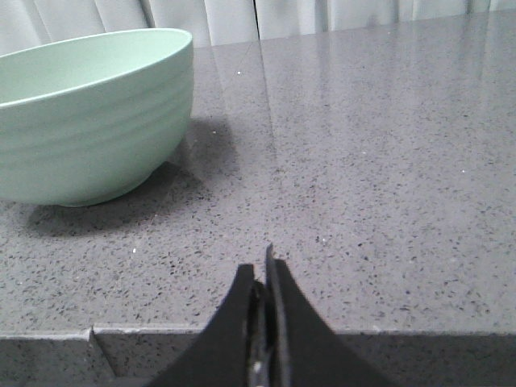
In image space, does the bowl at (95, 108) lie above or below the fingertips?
above
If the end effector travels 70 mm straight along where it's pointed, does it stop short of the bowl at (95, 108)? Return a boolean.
true
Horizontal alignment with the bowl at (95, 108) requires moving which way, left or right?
left
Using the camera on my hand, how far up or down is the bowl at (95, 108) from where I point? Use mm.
up: 33 mm
